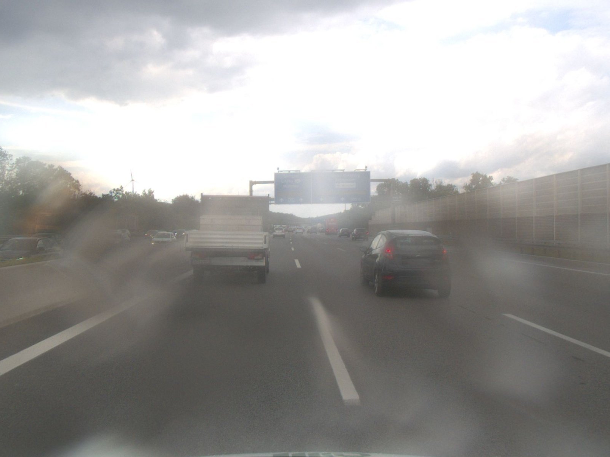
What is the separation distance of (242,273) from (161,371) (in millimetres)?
9942

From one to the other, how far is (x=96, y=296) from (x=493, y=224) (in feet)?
179

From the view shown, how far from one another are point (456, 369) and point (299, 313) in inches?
187

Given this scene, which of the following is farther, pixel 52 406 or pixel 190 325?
pixel 190 325

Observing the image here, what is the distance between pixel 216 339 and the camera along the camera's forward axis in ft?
27.8

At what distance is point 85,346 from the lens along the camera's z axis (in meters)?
7.88

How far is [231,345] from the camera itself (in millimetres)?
8128

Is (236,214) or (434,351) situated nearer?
(434,351)

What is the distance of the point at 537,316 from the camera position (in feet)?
36.5

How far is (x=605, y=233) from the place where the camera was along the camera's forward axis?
40.6m

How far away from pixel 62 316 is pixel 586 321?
890cm

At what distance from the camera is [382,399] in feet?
18.5

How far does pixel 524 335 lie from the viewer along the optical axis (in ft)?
29.9

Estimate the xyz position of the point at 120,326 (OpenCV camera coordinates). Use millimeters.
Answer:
(-2852, 1442, 9447)

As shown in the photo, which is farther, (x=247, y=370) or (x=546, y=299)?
(x=546, y=299)

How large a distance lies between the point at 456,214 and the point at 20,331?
71265 mm

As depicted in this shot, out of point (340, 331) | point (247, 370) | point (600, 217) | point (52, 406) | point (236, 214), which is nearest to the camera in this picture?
point (52, 406)

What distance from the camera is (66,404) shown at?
5.33m

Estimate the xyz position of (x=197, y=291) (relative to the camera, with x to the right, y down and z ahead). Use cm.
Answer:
(-254, 143, 1448)

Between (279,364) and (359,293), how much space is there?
787 centimetres

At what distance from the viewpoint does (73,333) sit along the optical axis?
8739 millimetres

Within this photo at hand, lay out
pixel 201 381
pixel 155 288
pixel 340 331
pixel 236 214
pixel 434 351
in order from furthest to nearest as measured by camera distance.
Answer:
pixel 236 214, pixel 155 288, pixel 340 331, pixel 434 351, pixel 201 381

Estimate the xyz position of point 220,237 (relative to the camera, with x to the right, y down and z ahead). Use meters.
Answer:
(-1.89, 0.18, 13.77)
